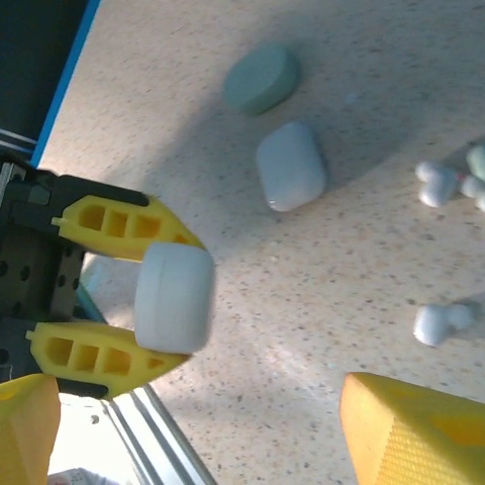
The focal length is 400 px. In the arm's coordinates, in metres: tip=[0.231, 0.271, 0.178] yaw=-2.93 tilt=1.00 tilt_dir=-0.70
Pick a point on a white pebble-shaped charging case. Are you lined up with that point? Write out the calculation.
White pebble-shaped charging case: pixel (175, 298)
Spot straight below the gripper: (418, 368)
Error right in the picture ≈ -0.036 m
Error up in the picture ≈ 0.028 m
Picture right, in the arm's axes = (cos(yaw), sin(yaw)) = (cos(-2.93), sin(-2.93)) = (-0.978, -0.210)
Picture up, in the arm's axes = (-sin(yaw), cos(yaw)) = (0.210, -0.978)
Move = error right · picture right + error up · picture up = -0.036 · (-0.978, -0.210) + 0.028 · (0.210, -0.978) = (0.041, -0.020) m
New position = tip + move = (0.231, 0.271) + (0.041, -0.020) = (0.272, 0.251) m
Length of the move = √(0.041² + (-0.020)²) = 0.046 m
Lined up (within 0.02 m)? 0.046 ≥ 0.02, so no
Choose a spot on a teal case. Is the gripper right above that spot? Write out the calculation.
Teal case: pixel (263, 78)
Spot straight below the gripper: (418, 368)
Error right in the picture ≈ -0.066 m
Error up in the picture ≈ 0.202 m
Picture right, in the arm's axes = (cos(yaw), sin(yaw)) = (cos(-2.93), sin(-2.93)) = (-0.978, -0.210)
Picture up, in the arm's axes = (-sin(yaw), cos(yaw)) = (0.210, -0.978)
Move = error right · picture right + error up · picture up = -0.066 · (-0.978, -0.210) + 0.202 · (0.210, -0.978) = (0.107, -0.184) m
New position = tip + move = (0.231, 0.271) + (0.107, -0.184) = (0.338, 0.087) m
Length of the move = √(0.107² + (-0.184)²) = 0.213 m
Lined up (within 0.02 m)? 0.213 ≥ 0.02, so no
